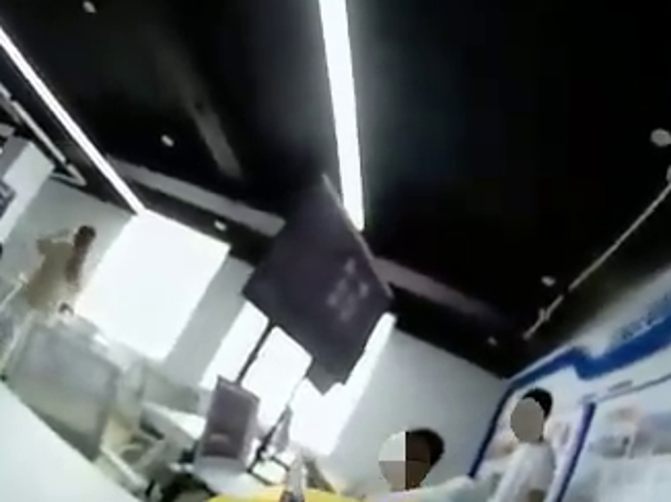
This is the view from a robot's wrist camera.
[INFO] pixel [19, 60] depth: 122 inches.
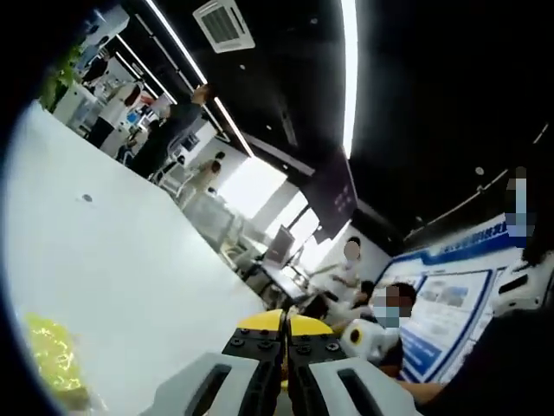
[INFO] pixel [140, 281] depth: 12 inches.
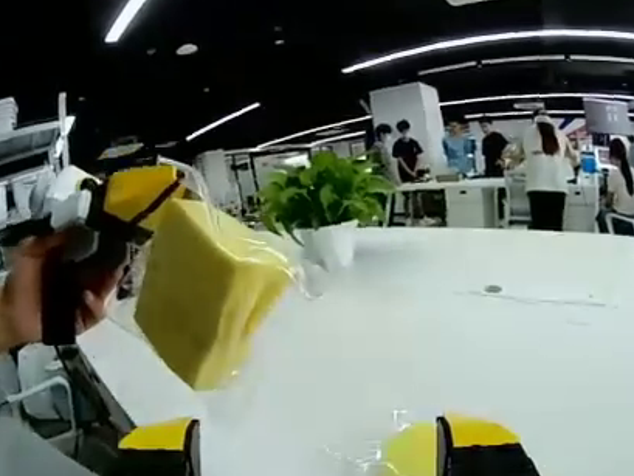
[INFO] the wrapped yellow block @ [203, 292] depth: 5 inches.
